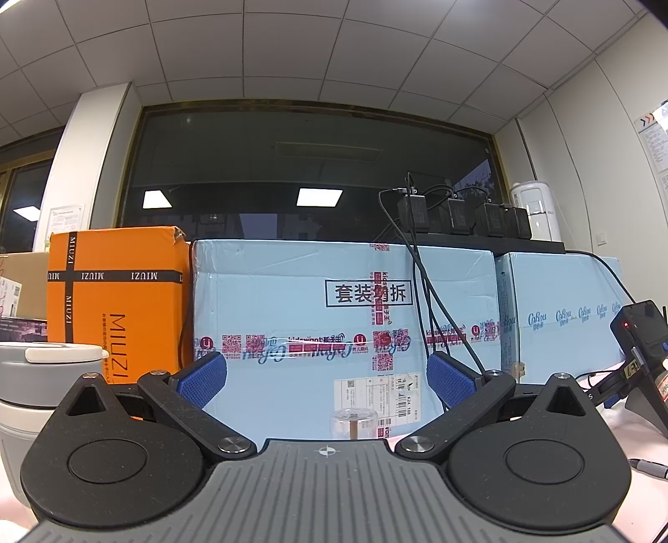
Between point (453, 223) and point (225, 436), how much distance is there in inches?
20.58

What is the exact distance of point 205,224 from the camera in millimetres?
2309

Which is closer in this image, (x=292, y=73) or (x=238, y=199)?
(x=292, y=73)

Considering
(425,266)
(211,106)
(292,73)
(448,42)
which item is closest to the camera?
(425,266)

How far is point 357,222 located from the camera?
8.575 ft

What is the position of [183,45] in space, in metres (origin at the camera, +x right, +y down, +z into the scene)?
(-0.932, -1.553, 1.474)

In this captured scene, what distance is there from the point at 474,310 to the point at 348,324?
0.704 feet

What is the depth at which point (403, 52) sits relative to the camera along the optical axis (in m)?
1.69

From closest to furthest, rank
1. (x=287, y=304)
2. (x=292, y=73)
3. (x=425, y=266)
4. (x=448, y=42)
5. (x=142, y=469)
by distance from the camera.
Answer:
(x=142, y=469), (x=287, y=304), (x=425, y=266), (x=448, y=42), (x=292, y=73)

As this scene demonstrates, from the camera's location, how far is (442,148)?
2619 mm

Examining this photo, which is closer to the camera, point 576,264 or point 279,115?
point 576,264

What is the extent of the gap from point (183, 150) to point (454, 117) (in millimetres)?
2378

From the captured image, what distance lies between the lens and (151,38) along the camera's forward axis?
4.357ft

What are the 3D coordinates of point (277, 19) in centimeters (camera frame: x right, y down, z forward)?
(-28.8, -158.5, 139.7)

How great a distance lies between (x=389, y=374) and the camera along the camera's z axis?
1.353 feet

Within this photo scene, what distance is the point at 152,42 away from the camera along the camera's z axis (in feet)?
4.47

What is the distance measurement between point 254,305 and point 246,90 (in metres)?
2.31

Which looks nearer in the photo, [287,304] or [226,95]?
[287,304]

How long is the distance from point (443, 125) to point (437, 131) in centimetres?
9.3

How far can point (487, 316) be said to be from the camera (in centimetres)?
46.5

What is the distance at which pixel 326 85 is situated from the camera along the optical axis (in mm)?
2073

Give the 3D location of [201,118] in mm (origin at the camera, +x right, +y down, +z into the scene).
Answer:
(-1027, -1351, 2222)

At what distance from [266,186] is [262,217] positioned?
0.27 meters
